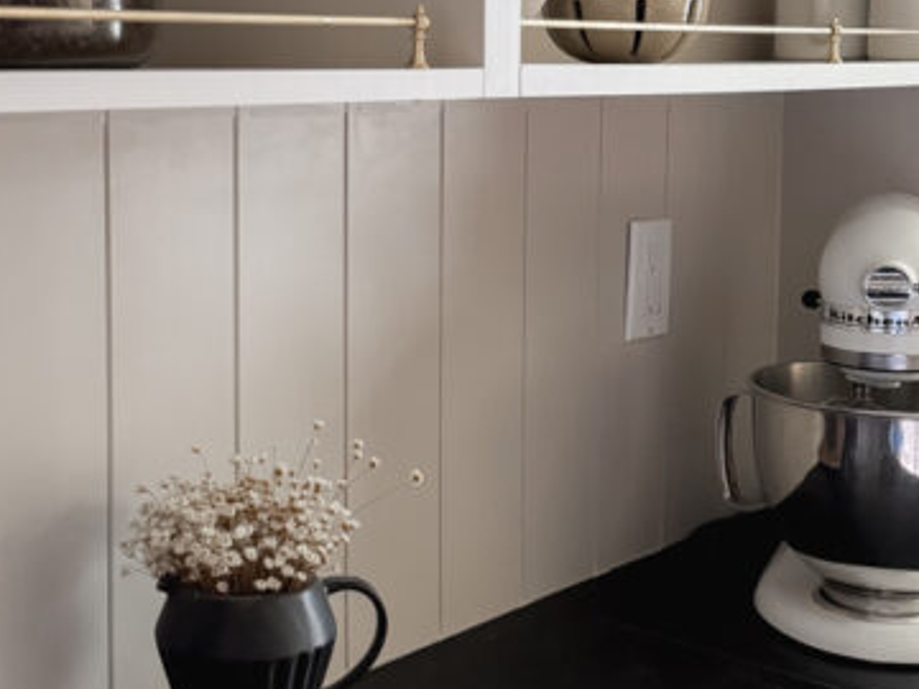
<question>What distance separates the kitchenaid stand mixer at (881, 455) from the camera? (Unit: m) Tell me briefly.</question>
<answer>It's roughly 1.71 m from the lens.</answer>
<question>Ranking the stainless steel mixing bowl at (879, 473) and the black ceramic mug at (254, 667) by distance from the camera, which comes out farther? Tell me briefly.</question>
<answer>Probably the stainless steel mixing bowl.</answer>
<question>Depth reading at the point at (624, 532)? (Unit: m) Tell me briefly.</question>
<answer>Estimated at 1.94 m.</answer>
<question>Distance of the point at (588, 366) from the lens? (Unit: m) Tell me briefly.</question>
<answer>Somewhere near 1.87 m.</answer>
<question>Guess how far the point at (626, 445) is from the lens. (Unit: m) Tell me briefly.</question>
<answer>1.93 m.</answer>
